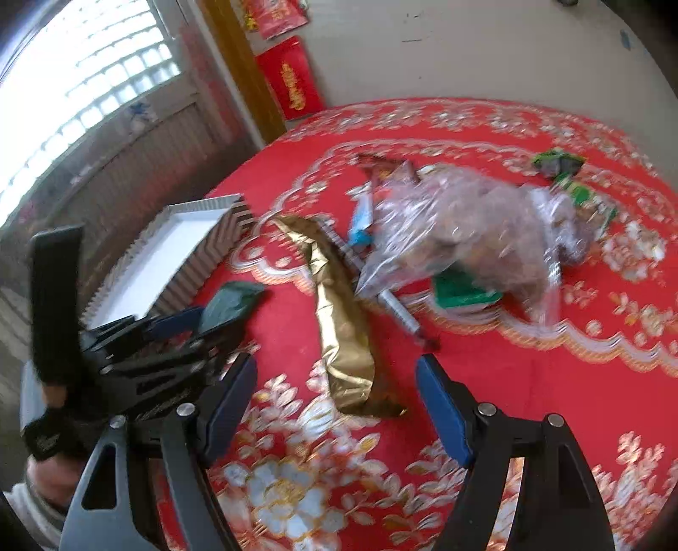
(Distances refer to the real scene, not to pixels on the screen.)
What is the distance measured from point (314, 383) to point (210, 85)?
802mm

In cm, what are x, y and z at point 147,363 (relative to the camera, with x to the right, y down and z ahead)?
(-10.6, 4.4, 11.4)

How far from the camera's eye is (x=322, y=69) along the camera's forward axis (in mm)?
523

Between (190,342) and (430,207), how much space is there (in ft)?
0.523

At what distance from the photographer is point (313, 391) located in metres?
0.147

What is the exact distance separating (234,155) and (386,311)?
72.7 centimetres

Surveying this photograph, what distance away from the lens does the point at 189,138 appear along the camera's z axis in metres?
0.531

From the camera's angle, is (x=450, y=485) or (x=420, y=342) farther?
(x=420, y=342)

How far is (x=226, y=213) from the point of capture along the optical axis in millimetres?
253

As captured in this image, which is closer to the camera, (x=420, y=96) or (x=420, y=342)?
(x=420, y=342)

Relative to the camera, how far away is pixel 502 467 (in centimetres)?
4.3

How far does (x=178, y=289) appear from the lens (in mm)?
219

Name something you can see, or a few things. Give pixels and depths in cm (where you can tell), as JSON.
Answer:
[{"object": "gold packet", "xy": [339, 321], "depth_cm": 13.5}, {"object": "clear bag", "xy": [466, 228]}]

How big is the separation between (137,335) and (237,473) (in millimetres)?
124

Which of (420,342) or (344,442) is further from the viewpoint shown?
(420,342)

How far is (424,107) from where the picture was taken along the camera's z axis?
0.424 meters

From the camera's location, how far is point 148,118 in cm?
40.8

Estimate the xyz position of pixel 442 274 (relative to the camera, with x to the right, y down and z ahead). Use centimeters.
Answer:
(6.1, -0.7, 14.2)
